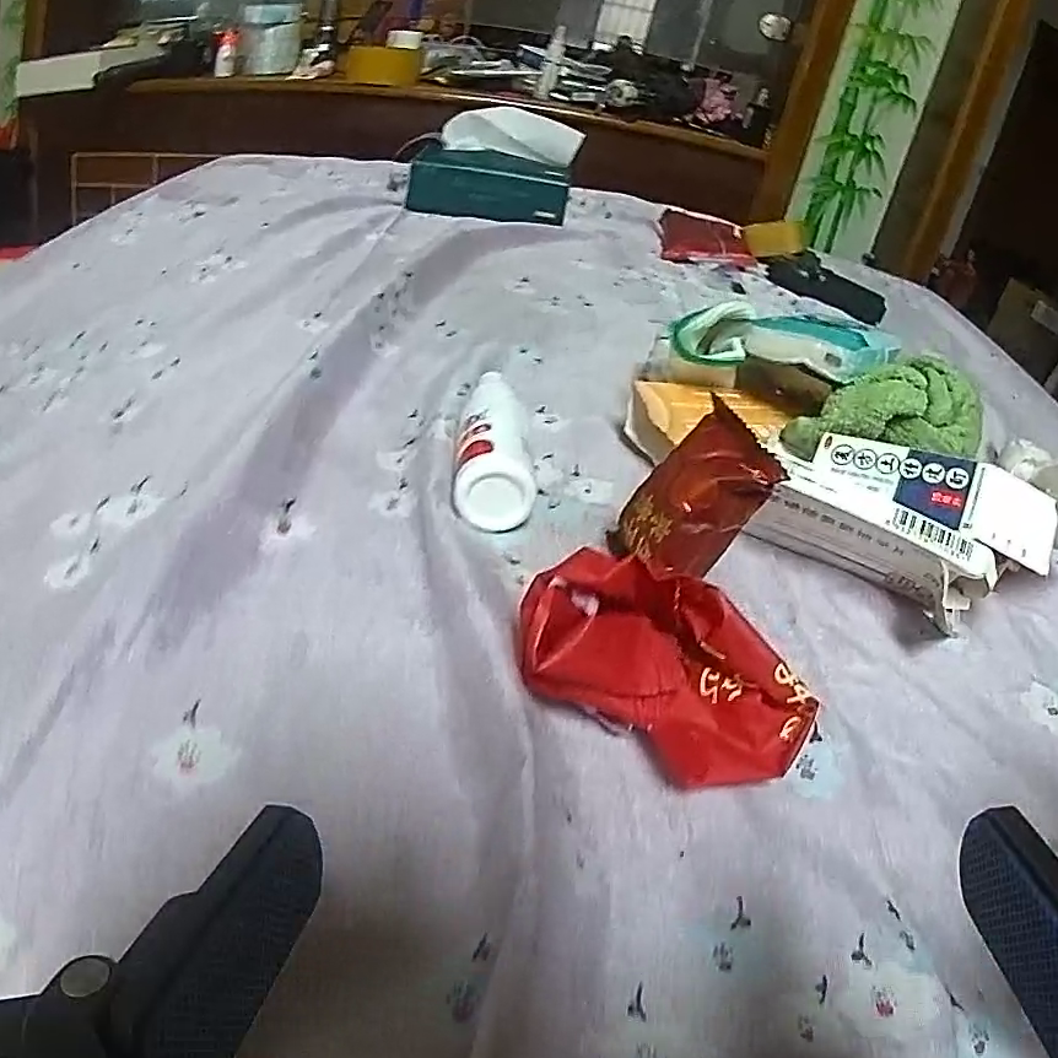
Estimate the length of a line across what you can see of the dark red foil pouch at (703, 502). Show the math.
Real size ≈ 3.7 cm
Endpoints: (657, 465), (741, 532)
Size in the image = √((741 − 657)² + (532 − 465)²) = 107 px
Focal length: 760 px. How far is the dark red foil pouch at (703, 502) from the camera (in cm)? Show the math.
Distance = focal length × real size ÷ size in the image = 760 × 3.7 ÷ 107 = 26.3 cm
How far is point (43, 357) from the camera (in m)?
0.30
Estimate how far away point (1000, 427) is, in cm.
51.8
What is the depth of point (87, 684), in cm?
17.2
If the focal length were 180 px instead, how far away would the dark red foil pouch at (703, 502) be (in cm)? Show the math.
Distance = focal length × real size ÷ size in the image = 180 × 3.7 ÷ 107 = 6.2 cm
